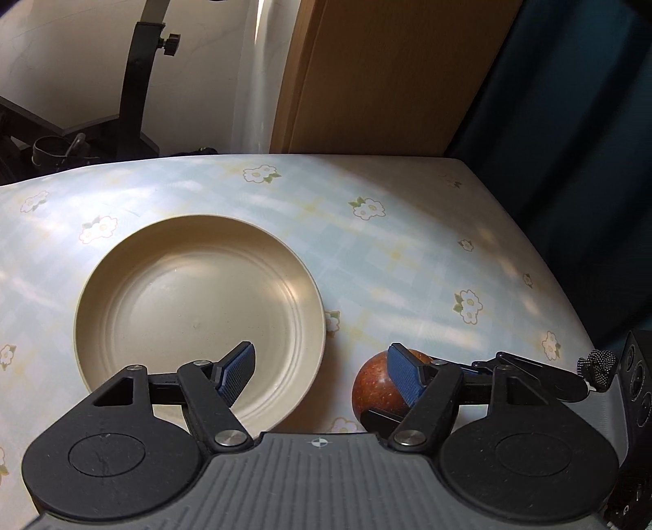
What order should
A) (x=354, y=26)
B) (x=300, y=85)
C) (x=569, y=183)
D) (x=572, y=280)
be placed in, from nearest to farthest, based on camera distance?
(x=354, y=26), (x=300, y=85), (x=569, y=183), (x=572, y=280)

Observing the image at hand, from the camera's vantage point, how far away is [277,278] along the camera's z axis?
0.252 metres

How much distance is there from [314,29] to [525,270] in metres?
0.426

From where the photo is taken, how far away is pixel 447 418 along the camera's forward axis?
0.068 metres

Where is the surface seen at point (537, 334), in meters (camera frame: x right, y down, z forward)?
(0.268, 0.072, 0.303)

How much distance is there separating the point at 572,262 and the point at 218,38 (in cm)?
102.5

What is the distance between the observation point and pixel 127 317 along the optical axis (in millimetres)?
202

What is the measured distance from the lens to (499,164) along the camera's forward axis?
0.483 meters

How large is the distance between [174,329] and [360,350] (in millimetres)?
149

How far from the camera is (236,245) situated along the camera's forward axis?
258mm

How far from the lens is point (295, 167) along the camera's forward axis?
0.370 m

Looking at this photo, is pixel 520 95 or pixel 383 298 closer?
pixel 383 298

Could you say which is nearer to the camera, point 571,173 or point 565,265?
point 571,173

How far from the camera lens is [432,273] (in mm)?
315

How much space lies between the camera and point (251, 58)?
0.589 meters

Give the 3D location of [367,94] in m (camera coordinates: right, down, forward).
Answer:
(0.065, -0.254, 0.369)

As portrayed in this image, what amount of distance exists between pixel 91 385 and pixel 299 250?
216 millimetres

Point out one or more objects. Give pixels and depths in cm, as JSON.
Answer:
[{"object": "apple", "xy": [377, 387], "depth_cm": 16.9}]
